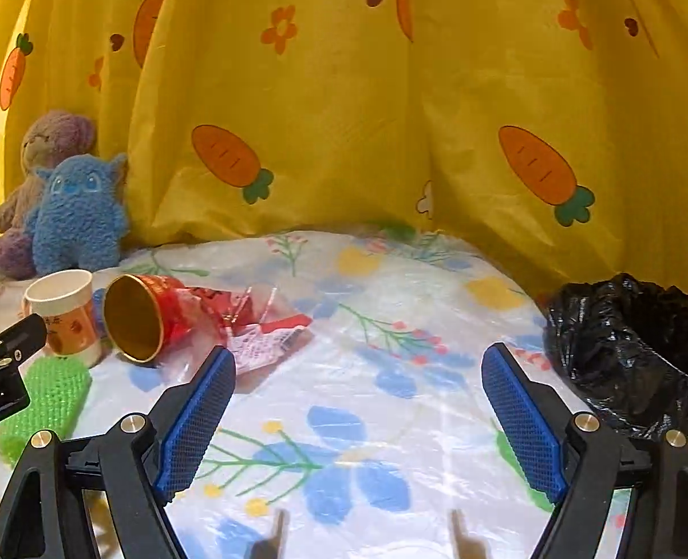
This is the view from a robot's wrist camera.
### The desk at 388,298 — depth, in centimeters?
40.1 centimeters

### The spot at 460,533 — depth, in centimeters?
15.2 centimeters

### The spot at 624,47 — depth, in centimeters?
30.9 centimeters

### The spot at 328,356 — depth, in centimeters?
31.5 centimeters

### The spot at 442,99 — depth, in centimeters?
46.1 centimeters

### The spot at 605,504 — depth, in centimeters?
4.3 centimeters

